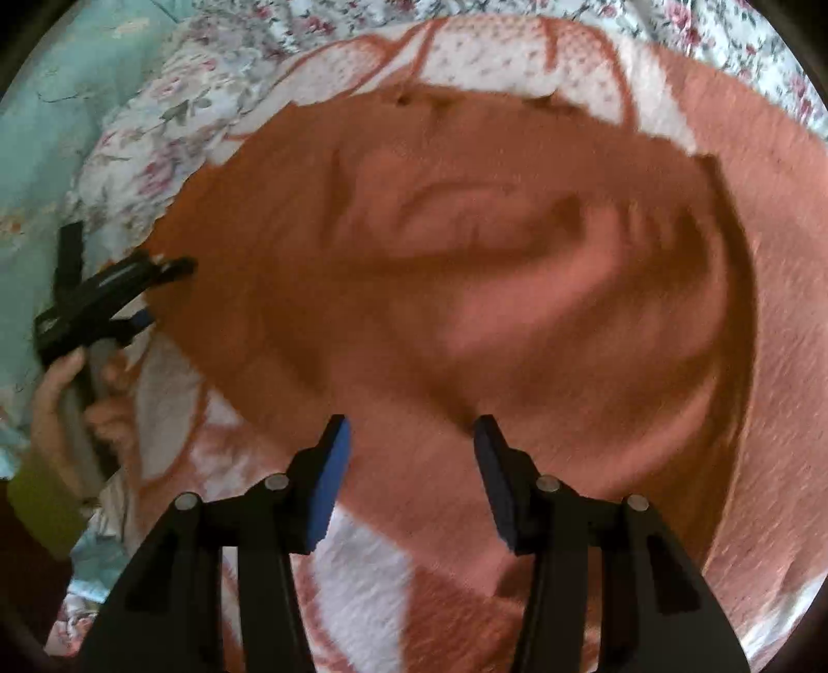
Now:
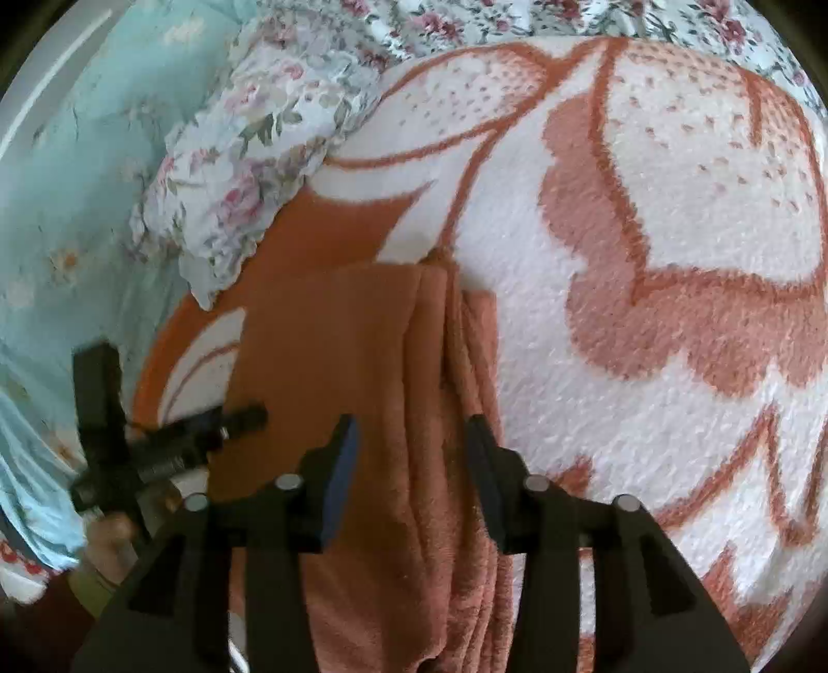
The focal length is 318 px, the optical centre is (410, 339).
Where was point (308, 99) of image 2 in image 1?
[218, 87]
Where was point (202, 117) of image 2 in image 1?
[134, 102]
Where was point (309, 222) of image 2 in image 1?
[208, 181]
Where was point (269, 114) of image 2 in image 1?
[186, 100]
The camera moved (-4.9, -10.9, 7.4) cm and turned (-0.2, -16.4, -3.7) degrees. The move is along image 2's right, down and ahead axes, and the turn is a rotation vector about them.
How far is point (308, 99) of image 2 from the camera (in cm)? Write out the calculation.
Match in image 1: (218, 87)
Lens distortion: too large to triangulate
Estimated depth ≈ 33.1 cm
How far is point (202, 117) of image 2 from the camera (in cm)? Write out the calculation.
Match in image 1: (134, 102)
Lens distortion: too large to triangulate
Estimated depth ≈ 29.9 cm
